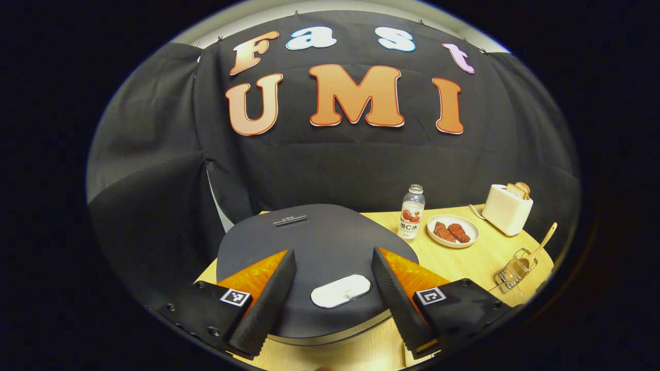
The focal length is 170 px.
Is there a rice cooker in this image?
Yes.

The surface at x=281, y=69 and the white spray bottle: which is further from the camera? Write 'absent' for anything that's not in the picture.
absent

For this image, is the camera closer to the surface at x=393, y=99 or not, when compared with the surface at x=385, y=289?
No.

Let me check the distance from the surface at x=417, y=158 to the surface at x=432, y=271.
Approx. 19.2 inches.

